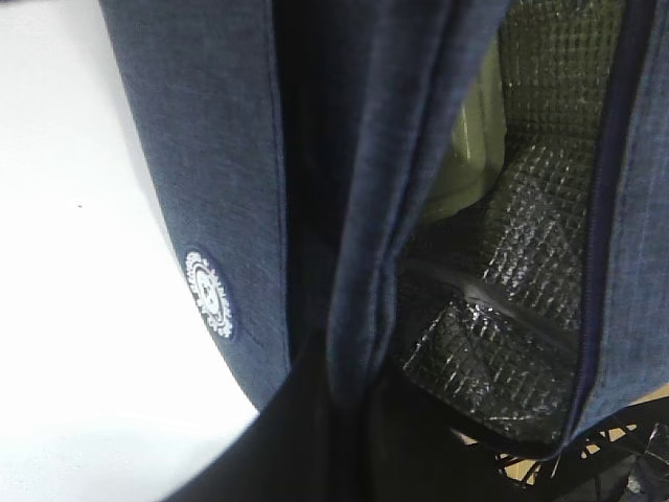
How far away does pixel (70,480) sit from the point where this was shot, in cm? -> 26.2 cm
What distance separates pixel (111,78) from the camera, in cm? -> 21.7 cm
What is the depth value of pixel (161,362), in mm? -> 265 mm
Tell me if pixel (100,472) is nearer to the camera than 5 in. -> no
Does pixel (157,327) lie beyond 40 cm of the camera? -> no
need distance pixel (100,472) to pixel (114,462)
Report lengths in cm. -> 0.8 cm
